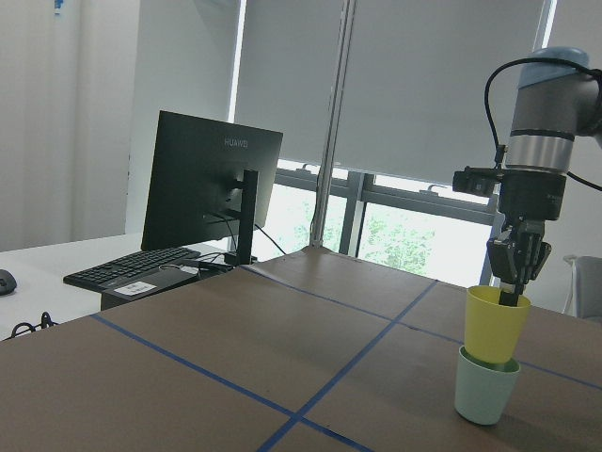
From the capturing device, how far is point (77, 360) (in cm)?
58.2

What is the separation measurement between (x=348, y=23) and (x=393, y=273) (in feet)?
2.373

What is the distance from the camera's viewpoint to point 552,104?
1.703 feet

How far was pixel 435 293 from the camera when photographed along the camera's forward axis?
1084mm

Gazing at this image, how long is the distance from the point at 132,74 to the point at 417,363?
1.874 m

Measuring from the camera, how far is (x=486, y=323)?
1.787 feet

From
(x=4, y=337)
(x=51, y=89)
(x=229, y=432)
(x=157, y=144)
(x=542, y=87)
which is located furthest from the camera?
(x=51, y=89)

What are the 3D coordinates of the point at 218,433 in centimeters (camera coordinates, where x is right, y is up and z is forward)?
(-9.1, -22.7, 48.2)

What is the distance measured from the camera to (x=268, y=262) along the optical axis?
1.139 m

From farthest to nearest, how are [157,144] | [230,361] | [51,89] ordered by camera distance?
[51,89] > [157,144] > [230,361]

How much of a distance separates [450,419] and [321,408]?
17.1 cm

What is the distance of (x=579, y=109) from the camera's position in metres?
0.518

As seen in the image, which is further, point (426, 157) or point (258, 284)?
point (426, 157)

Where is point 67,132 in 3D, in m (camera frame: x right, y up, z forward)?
(-1.158, 0.473, 2.160)

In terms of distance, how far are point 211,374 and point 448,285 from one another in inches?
30.17

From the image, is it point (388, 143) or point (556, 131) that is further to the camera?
point (388, 143)

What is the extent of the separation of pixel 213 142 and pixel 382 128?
1417 mm

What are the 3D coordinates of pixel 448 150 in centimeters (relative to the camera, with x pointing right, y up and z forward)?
(72.9, 38.5, 216.4)

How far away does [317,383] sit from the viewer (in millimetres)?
611

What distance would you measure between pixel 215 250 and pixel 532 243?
3.384 ft

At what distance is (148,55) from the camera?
2082 mm

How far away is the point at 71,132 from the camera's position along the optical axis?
2.171 m

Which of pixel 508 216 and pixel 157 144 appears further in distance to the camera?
pixel 157 144
